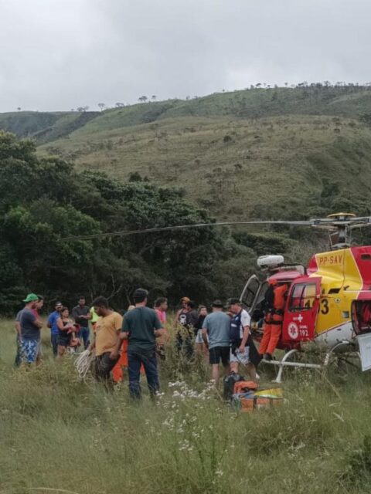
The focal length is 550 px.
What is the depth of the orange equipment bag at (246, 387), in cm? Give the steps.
Endpoints: (233, 388), (257, 385)
Real size ≈ 32.8 cm
Size in the image = √((257 - 233)² + (388 - 385)²) = 24 px
Depth = focal length × real size / size in the image = 550 × 32.8 / 24 = 751.7 cm
